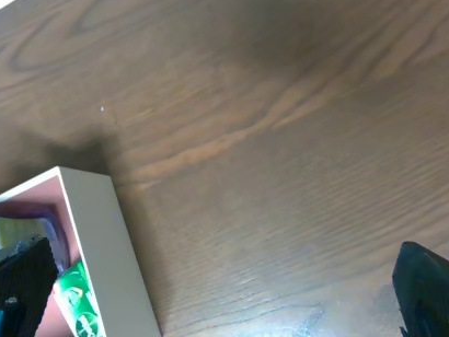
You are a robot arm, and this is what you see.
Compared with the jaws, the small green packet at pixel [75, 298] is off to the left.
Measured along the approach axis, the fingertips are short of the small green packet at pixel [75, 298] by 0.192 m.
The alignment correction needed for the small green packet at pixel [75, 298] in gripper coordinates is 0.151 m to the left and 0.233 m down.
